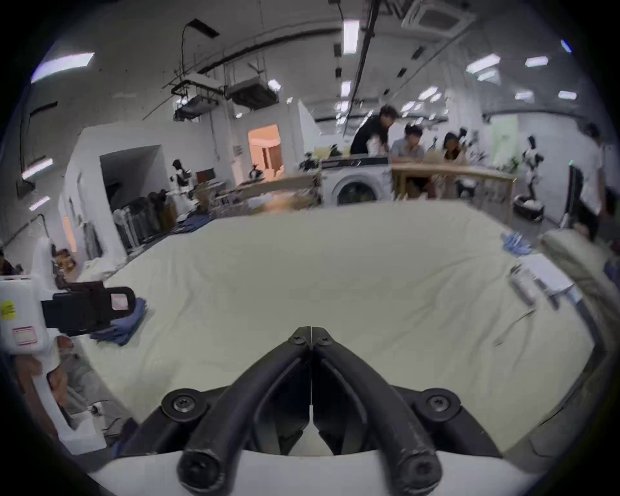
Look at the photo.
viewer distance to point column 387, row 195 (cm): 144.7
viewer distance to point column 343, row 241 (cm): 62.1
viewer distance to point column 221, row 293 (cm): 43.8
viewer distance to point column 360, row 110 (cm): 651.2
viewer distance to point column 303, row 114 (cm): 563.0
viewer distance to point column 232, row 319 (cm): 35.3
